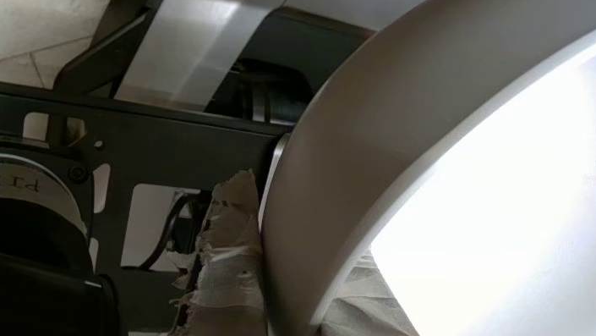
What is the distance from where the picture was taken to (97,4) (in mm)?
682

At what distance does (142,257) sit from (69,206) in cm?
9.2

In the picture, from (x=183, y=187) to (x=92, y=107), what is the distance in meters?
0.075

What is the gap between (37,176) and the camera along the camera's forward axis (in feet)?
0.880

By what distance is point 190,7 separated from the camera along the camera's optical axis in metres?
0.486

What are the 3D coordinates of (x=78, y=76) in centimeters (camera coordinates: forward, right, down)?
(52.1, -21.2, -8.8)

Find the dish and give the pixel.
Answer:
(533,195)

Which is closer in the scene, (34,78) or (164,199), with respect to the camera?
(164,199)

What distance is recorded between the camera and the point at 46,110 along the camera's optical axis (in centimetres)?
29.2

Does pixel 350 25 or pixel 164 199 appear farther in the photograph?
pixel 350 25

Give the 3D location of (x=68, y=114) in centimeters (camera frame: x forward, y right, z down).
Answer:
(29.8, -12.8, -3.0)

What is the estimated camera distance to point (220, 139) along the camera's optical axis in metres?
0.345

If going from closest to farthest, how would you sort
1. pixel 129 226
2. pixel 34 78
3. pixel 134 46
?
1. pixel 129 226
2. pixel 134 46
3. pixel 34 78

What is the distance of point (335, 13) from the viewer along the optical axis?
21.13 inches

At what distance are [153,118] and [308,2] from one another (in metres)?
0.246

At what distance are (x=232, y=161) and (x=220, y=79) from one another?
0.203 meters

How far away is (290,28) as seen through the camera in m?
0.526

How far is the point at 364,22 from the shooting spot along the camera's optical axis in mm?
556
